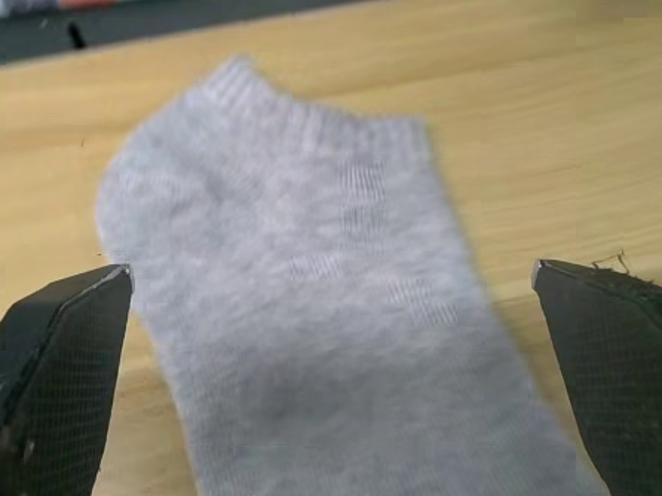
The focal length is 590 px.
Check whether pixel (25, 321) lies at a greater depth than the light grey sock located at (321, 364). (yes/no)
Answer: No.
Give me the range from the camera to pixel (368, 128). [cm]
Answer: 17.0 cm.
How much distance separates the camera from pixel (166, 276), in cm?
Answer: Approximately 15.2 cm.
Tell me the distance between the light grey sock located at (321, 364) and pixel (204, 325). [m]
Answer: Close to 0.031 m.
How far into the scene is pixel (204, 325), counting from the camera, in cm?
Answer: I'd estimate 14.8 cm.
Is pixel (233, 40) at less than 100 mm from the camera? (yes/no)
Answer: No.
